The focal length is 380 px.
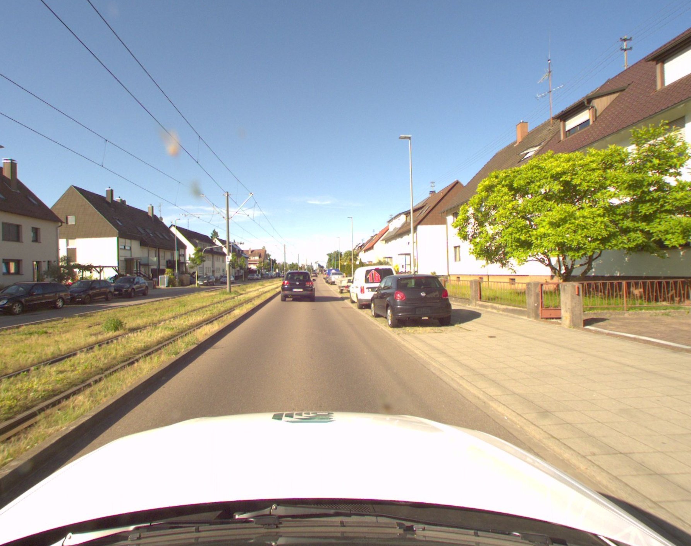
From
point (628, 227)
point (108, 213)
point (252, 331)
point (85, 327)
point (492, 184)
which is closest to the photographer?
point (252, 331)

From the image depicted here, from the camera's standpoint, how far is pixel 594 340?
774 centimetres

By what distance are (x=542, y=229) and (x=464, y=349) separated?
18.7ft

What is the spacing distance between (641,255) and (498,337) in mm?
9822

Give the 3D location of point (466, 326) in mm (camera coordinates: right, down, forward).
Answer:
(3067, 1380, 10331)

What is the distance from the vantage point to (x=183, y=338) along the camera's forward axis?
8366 mm

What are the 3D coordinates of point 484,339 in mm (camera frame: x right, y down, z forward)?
(2831, 1384, 8356)

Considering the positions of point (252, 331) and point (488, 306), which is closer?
point (252, 331)

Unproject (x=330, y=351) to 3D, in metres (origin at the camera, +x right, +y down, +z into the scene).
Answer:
(-0.34, 1.54, 7.52)

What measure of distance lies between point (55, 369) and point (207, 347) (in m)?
2.71

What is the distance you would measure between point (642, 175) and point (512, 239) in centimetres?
346

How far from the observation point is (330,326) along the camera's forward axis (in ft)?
36.4

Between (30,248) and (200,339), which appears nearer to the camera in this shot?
(200,339)

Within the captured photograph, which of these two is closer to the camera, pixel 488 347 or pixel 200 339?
pixel 488 347

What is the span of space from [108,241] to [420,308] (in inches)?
1729

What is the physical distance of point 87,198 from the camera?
43094mm

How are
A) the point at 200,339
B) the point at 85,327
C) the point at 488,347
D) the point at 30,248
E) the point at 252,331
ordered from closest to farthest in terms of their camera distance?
the point at 488,347 < the point at 200,339 < the point at 252,331 < the point at 85,327 < the point at 30,248

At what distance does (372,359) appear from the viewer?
270 inches

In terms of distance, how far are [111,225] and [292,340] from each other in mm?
43673

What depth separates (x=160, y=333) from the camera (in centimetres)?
904

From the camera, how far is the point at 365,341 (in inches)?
342

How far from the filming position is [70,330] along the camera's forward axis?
9919 mm

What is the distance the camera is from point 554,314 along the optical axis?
418 inches
